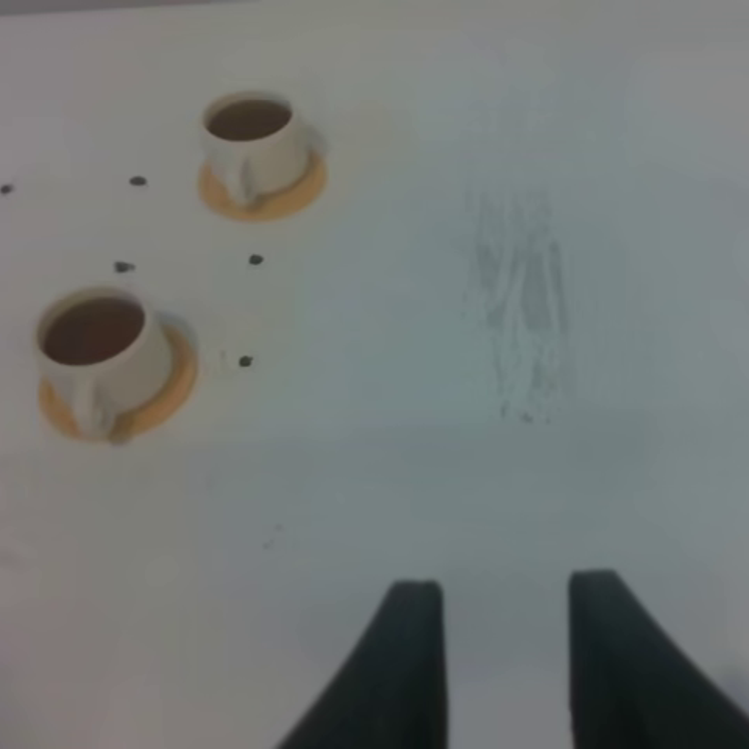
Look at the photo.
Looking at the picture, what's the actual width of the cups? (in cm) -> 4.7 cm
